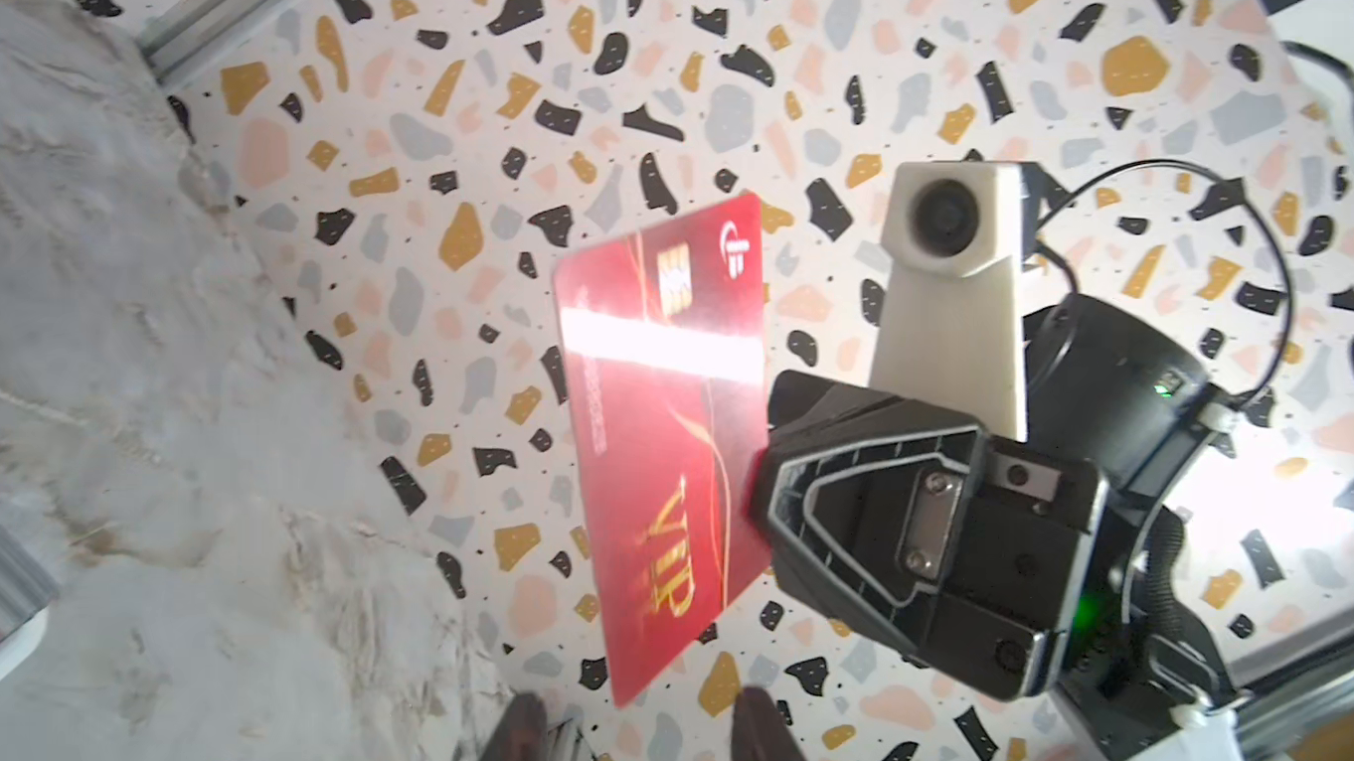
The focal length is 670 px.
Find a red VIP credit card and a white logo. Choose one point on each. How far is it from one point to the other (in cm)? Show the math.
Red VIP credit card: pixel (661, 295), depth ≈ 12.3 cm
White logo: pixel (734, 245), depth ≈ 13.6 cm
Offset in the image plane ≈ 1.8 cm
Depth offset = 13.6 - 12.3 = 1.3 cm
Total distance = √(offset in the image plane² + depth offset²) = √(1.8² + 1.3²) = 2.2 cm
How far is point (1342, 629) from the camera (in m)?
0.575
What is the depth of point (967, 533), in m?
0.198
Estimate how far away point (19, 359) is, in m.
0.332
